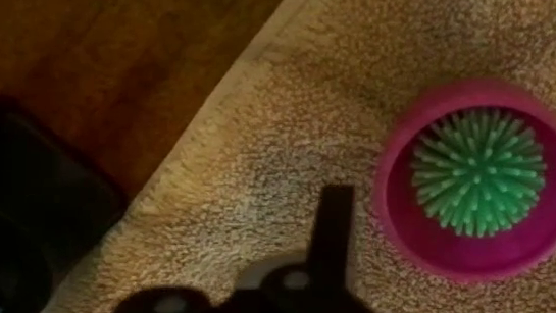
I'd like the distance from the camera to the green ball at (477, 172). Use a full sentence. The camera sees the green ball at (477, 172) at a depth of 0.198 meters.
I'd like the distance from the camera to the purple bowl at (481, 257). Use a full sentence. The camera sees the purple bowl at (481, 257) at a depth of 0.212 meters.
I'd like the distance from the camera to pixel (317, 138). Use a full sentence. The camera sees pixel (317, 138) at a depth of 0.236 meters.
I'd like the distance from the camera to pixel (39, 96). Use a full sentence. The camera sees pixel (39, 96) at a depth of 0.245 meters.
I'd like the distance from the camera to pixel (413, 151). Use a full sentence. The camera sees pixel (413, 151) at a depth of 0.207 meters.
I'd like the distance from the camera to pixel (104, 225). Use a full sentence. The camera sees pixel (104, 225) at a depth of 0.258 meters.
